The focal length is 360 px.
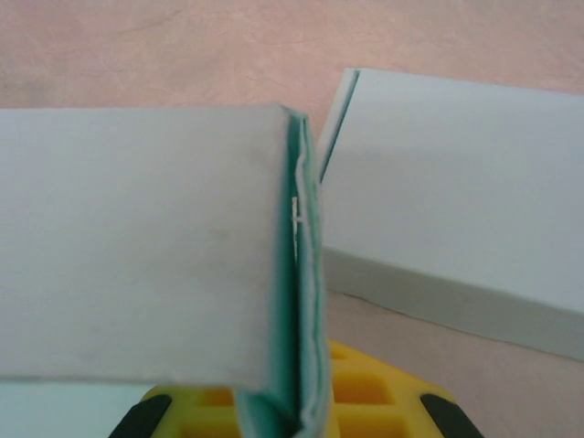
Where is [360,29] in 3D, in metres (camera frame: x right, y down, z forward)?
(0.050, -0.139, 0.264)

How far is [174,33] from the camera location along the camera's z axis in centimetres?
28.6

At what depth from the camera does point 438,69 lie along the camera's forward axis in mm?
234

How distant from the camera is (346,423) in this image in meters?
0.058

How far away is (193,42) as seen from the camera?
0.277 metres

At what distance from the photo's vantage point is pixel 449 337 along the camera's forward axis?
0.150 metres

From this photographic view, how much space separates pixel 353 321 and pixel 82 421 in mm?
118

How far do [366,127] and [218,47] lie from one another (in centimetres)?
16.8

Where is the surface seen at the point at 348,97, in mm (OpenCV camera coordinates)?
(27, -58, 172)

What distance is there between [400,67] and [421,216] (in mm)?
146

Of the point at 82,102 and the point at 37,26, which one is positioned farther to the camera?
the point at 37,26

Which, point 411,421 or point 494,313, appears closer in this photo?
point 411,421

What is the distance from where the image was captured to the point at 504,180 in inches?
5.43

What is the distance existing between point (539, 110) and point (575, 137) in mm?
18

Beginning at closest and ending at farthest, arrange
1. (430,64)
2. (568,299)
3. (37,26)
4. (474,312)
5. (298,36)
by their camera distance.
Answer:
(568,299), (474,312), (430,64), (298,36), (37,26)

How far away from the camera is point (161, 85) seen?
25.4 centimetres

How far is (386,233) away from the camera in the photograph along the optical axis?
5.22 inches

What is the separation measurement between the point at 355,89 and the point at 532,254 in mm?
104

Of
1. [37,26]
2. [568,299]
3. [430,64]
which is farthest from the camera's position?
[37,26]

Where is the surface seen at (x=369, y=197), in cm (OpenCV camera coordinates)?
(3.0, -0.8, 14.1)

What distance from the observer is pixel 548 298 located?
115mm

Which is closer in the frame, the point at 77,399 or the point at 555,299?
the point at 555,299
